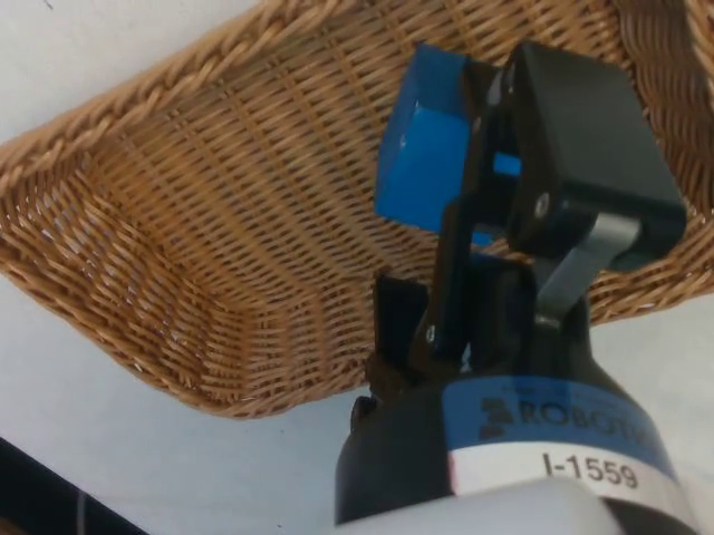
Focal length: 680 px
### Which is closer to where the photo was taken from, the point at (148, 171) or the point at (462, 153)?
the point at (462, 153)

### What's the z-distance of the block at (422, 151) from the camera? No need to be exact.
approx. 24cm

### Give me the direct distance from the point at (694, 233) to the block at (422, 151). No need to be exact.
approx. 13cm

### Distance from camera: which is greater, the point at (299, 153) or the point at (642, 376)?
the point at (642, 376)

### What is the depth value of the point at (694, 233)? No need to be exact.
approx. 28cm

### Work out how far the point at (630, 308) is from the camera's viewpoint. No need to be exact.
approx. 30cm

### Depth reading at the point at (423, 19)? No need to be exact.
approx. 26cm

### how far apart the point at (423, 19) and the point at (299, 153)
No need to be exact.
approx. 8cm

